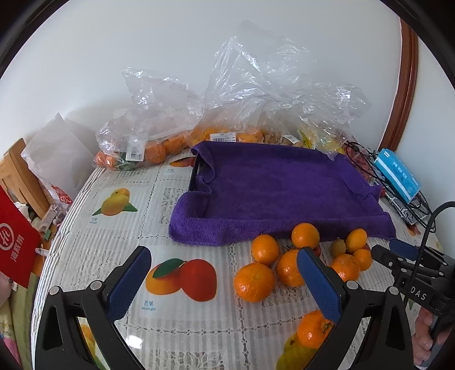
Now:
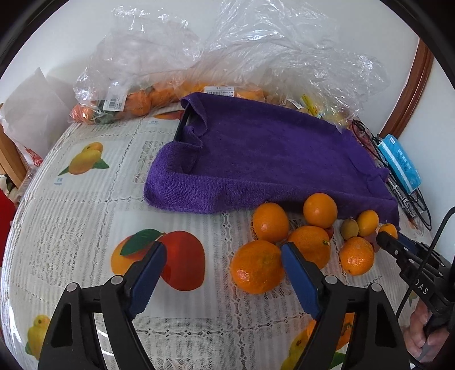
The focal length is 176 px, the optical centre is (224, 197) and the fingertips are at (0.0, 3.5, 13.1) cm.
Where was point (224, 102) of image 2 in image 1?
[228, 148]
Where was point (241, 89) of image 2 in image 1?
[241, 133]
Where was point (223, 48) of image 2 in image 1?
[220, 106]
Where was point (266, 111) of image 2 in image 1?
[265, 150]
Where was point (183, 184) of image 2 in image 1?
[198, 225]
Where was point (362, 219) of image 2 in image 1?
[350, 238]
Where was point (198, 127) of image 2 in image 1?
[207, 173]
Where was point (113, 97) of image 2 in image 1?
[133, 149]
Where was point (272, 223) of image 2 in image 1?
[265, 250]
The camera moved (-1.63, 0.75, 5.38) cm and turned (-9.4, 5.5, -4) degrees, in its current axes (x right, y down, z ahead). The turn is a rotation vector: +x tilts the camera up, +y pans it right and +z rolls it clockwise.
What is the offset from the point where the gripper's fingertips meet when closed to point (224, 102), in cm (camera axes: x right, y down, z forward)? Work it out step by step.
Match in image 1: (228, 148)
Lens distortion: too large to triangulate
Depth by eye: about 26.9 cm
Right of the camera: about -0.1 cm
Down from the camera: about -16.2 cm
Offset = (right, down, depth) - fingertips = (-0.1, -16.2, 26.9) - (0.0, 3.5, 13.1) = (-0.1, -19.7, 13.8) cm
Between the fingers? no
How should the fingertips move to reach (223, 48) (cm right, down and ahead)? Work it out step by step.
Match in image 1: (220, 106)
Lens distortion: too large to triangulate
Depth by eye: about 15.8 cm
Right of the camera: about -0.1 cm
Down from the camera: about -18.4 cm
Offset = (right, down, depth) - fingertips = (-0.1, -18.4, 15.8) - (0.0, 3.5, 13.1) = (-0.1, -21.9, 2.7) cm
Between the fingers? no
